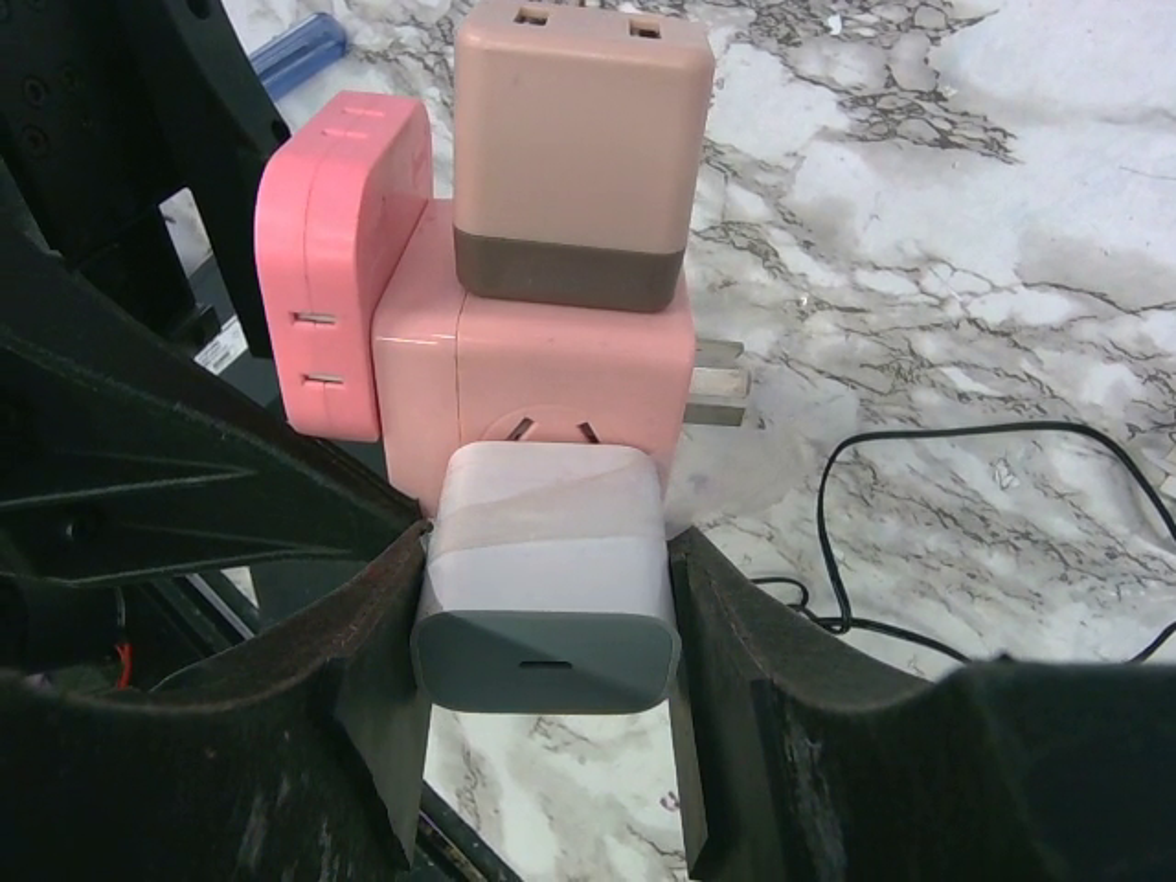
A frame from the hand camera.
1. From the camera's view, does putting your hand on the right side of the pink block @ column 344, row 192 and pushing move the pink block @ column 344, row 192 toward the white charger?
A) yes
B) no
B
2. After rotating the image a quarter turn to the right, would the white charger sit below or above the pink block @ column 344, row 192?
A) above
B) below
B
